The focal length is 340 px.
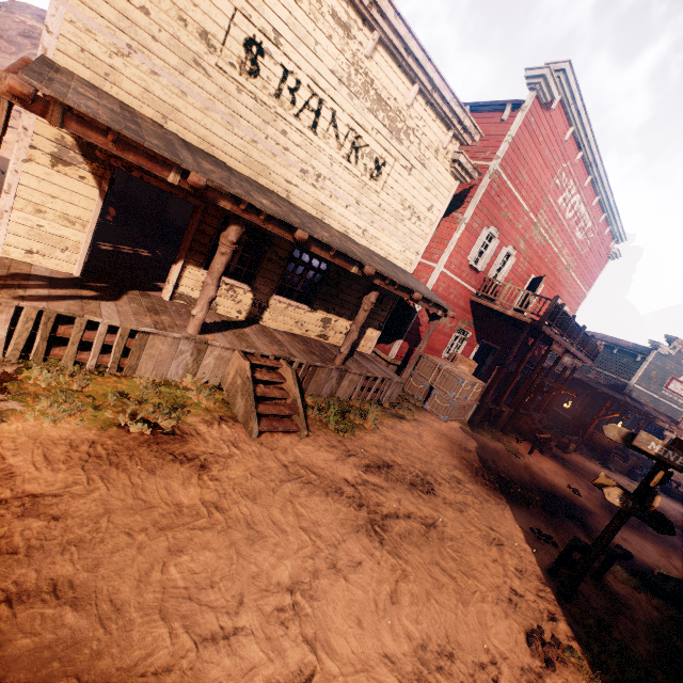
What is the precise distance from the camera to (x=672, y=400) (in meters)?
24.2

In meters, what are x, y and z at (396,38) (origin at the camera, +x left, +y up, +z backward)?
(-1.28, 7.03, -7.93)

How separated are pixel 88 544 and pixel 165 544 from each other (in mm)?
703

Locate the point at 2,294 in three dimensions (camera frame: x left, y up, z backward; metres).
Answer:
(4.77, 0.67, -4.80)

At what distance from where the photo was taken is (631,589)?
750 cm

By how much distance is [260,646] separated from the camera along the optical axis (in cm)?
320

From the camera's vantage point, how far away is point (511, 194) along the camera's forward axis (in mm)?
13539

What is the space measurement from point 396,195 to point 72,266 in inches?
325

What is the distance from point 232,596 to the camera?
349 cm

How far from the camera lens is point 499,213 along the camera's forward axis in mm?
13680

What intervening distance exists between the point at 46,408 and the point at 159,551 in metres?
2.65

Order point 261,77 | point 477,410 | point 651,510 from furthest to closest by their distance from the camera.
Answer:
1. point 477,410
2. point 261,77
3. point 651,510

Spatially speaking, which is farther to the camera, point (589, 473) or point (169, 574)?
point (589, 473)

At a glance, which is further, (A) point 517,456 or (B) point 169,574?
(A) point 517,456

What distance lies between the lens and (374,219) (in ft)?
33.1

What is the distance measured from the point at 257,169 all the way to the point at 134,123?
2.90m

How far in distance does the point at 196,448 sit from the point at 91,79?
6242 millimetres

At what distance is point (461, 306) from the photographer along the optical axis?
15.1 m

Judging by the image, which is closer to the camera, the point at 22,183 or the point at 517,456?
the point at 22,183

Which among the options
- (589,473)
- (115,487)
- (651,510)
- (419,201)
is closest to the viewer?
(115,487)

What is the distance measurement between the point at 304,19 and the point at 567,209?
15.2 m

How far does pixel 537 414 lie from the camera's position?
1866 cm

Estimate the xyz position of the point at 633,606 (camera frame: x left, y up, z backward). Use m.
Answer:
(-5.90, -5.36, -6.90)
